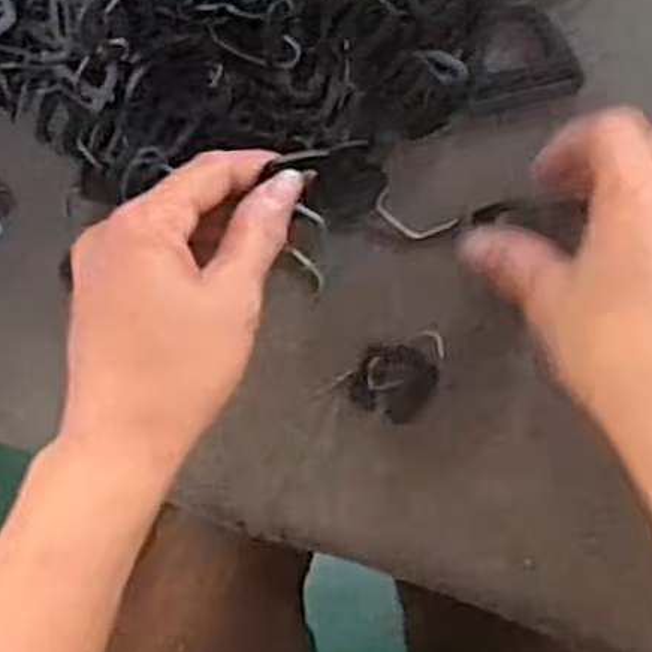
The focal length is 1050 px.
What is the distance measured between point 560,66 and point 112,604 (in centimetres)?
26.0

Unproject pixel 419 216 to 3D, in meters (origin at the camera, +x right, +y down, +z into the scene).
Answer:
(0.038, -0.045, 0.431)

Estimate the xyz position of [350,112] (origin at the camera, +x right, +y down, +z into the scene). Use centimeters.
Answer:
(1.0, -8.5, 41.3)

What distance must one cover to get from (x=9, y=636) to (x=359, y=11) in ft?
0.82

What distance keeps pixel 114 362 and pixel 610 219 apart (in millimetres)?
168

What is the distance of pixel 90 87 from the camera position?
388 mm

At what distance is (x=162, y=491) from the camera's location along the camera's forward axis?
32.6 centimetres

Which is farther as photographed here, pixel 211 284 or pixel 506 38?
pixel 506 38

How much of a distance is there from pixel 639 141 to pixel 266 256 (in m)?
0.14

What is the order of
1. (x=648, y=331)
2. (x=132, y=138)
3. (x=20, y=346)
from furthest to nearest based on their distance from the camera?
(x=20, y=346)
(x=132, y=138)
(x=648, y=331)

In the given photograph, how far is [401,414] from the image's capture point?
447mm

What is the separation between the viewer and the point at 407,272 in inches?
17.19

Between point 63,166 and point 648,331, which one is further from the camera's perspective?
point 63,166

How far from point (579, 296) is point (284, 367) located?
14.0cm

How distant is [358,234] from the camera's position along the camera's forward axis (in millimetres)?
432

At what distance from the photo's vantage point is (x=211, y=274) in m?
0.34

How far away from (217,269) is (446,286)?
4.89 inches

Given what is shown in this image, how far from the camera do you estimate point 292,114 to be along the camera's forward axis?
0.41m

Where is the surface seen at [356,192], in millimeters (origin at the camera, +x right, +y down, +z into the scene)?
(12, -55, 427)

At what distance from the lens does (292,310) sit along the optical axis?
44.0cm

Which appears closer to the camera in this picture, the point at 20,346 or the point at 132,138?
the point at 132,138

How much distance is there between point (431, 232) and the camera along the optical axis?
0.43m

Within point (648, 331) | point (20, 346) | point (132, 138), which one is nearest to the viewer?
point (648, 331)
